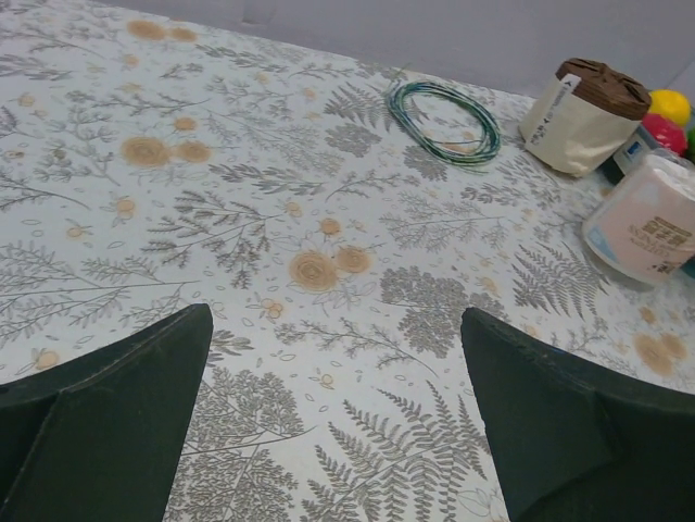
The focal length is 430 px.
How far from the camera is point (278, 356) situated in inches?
11.94

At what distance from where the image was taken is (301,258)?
0.361 meters

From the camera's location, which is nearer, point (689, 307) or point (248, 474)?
point (248, 474)

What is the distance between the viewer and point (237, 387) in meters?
0.280

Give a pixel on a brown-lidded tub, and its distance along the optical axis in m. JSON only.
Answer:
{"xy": [581, 114], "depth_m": 0.533}

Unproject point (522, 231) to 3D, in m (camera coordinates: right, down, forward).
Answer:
(0.212, -0.039, 0.490)

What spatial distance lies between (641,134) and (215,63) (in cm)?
56.3

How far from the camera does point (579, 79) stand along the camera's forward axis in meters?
0.526

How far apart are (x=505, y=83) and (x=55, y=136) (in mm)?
673

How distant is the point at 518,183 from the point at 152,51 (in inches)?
18.21

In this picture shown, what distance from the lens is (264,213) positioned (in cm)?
37.7

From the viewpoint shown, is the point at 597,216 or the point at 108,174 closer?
the point at 108,174

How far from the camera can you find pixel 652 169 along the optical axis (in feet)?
1.456

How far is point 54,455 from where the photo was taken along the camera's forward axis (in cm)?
6.9

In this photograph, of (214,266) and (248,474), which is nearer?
(248,474)

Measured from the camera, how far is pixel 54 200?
31.6cm

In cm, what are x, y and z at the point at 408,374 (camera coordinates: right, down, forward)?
(5.4, 8.4, 32.9)

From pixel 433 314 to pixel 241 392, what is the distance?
17.8 cm
